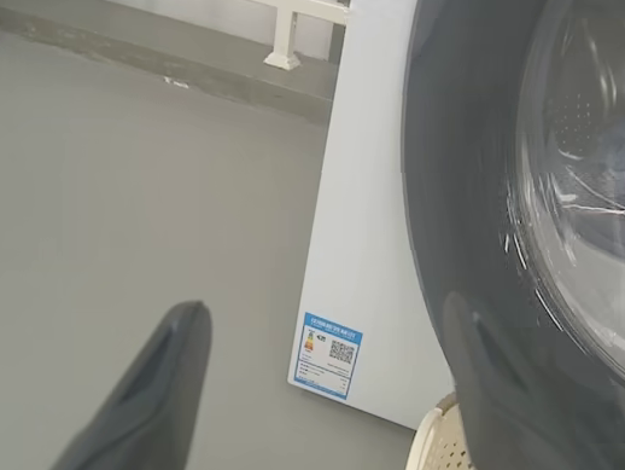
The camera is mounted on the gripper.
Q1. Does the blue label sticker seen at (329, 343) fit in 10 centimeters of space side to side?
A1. yep

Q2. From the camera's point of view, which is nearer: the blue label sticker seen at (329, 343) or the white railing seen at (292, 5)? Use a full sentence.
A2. Between the blue label sticker seen at (329, 343) and the white railing seen at (292, 5), the one more in the foreground is the blue label sticker.

